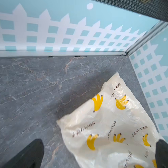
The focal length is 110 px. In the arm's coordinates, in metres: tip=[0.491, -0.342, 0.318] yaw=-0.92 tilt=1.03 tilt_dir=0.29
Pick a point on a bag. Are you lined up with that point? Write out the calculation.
Bag: pixel (109, 124)
Going straight down, the gripper lands at: (43, 145)
Offset right in the picture ~ 0.192 m
Offset up in the picture ~ 0.057 m
Picture right, in the arm's axes = (cos(yaw), sin(yaw)) = (cos(-0.92), sin(-0.92)) = (0.606, -0.796)
Picture up, in the arm's axes = (-sin(yaw), cos(yaw)) = (0.796, 0.606)
Move = offset right * picture right + offset up * picture up = 0.192 * (0.606, -0.796) + 0.057 * (0.796, 0.606) = (0.162, -0.118) m
New position = tip + move = (0.491, -0.342) + (0.162, -0.118) = (0.653, -0.460) m
Length of the move = sqrt(0.162**2 + (-0.118)**2) = 0.200 m
Lined up (within 0.02 m)? 0.200 >= 0.02, so no
